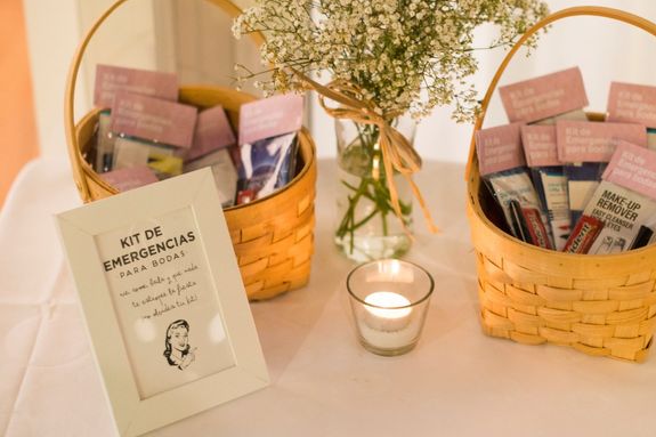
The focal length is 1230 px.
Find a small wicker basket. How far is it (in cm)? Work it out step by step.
Position in the image: (583, 281)
Endpoints: (559, 342), (648, 21)
Size in pixels = √((648 − 559)² + (342 − 21)²) = 333 px
Real size ≈ 25.4 cm
Depth = focal length × real size / size in pixels = 1230 × 25.4 / 333 = 93.8 cm
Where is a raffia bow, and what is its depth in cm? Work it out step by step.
Position in the image: (388, 139)
Endpoints: (290, 69), (437, 231)
Size in pixels = √((437 − 290)² + (231 − 69)²) = 219 px
Real size ≈ 17.8 cm
Depth = focal length × real size / size in pixels = 1230 × 17.8 / 219 = 100.0 cm
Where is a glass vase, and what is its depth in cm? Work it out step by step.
Position in the image: (370, 194)
Endpoints: (362, 123), (374, 259)
Size in pixels = √((374 − 362)² + (259 − 123)²) = 137 px
Real size ≈ 12.0 cm
Depth = focal length × real size / size in pixels = 1230 × 12.0 / 137 = 107.7 cm
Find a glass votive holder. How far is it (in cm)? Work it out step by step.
Position in the image: (389, 305)
Endpoints: (388, 355), (390, 260)
Size in pixels = √((390 − 388)² + (355 − 260)²) = 95 px
Real size ≈ 7.5 cm
Depth = focal length × real size / size in pixels = 1230 × 7.5 / 95 = 97.1 cm
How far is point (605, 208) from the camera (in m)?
0.992
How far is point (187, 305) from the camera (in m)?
0.916
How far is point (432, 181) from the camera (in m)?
1.244
